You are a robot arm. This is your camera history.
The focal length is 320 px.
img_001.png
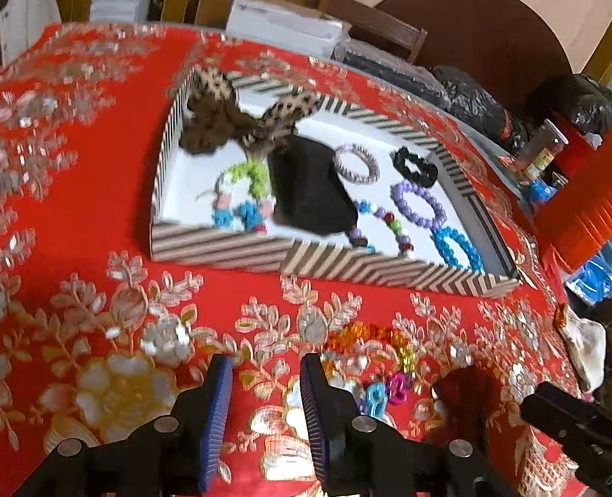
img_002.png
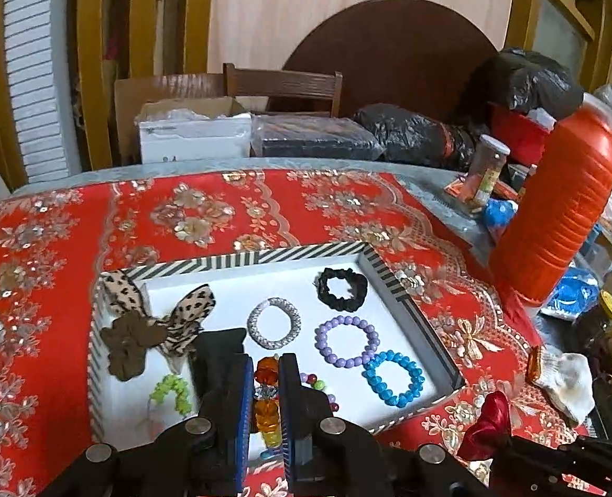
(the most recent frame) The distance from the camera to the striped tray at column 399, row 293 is 36.7 cm.
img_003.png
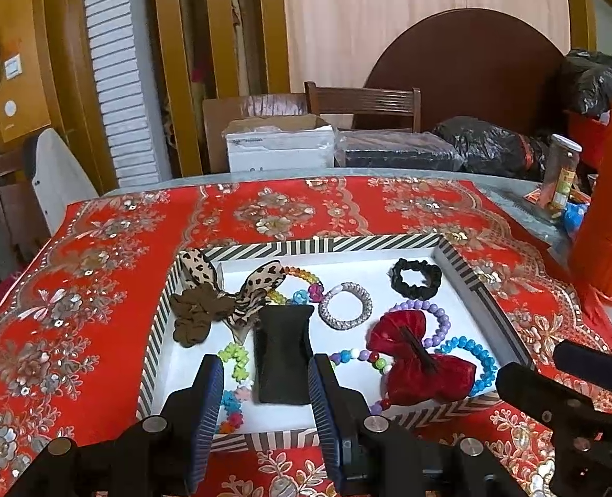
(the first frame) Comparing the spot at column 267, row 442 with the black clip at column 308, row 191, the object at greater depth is the black clip at column 308, row 191.
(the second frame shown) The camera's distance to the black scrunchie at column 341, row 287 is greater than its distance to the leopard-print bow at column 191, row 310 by 11.8 cm.
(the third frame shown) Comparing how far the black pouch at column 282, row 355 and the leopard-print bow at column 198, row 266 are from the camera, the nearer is the black pouch.
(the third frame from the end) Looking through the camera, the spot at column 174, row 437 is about 6.7 cm away.
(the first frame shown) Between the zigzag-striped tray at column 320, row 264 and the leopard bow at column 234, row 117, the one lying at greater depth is the leopard bow.
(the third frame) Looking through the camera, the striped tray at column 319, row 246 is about 37.8 cm away.
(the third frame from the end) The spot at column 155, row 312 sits 15.8 cm from the camera.
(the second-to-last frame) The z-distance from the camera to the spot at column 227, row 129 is 67.3 cm.
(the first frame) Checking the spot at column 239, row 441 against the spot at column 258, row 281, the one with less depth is the spot at column 239, row 441.
